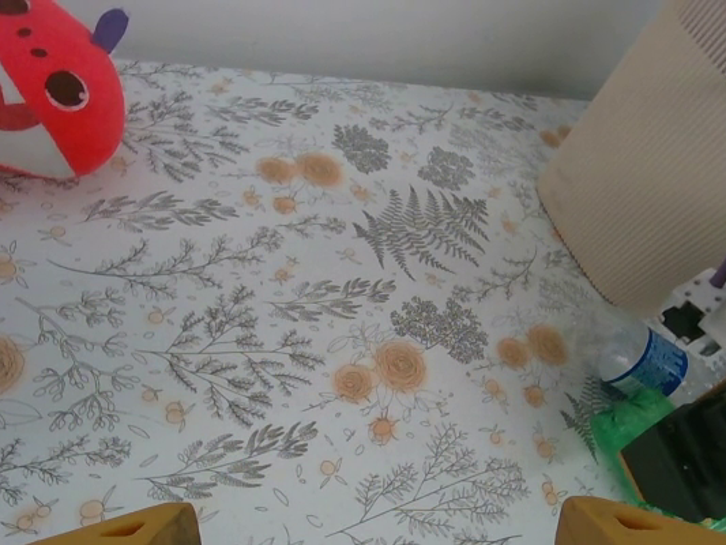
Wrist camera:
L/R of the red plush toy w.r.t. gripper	Left.
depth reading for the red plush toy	0.309 m.
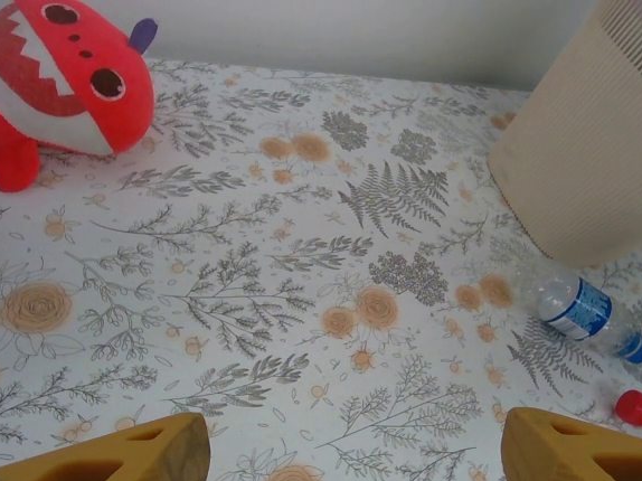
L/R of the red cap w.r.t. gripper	Right.
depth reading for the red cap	0.410 m.
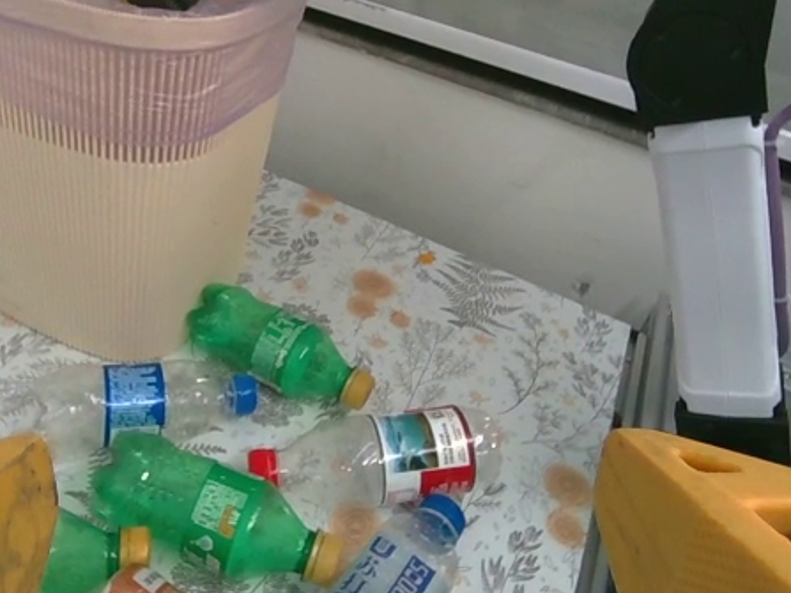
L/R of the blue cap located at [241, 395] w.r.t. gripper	Left.
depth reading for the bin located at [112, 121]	0.447 m.
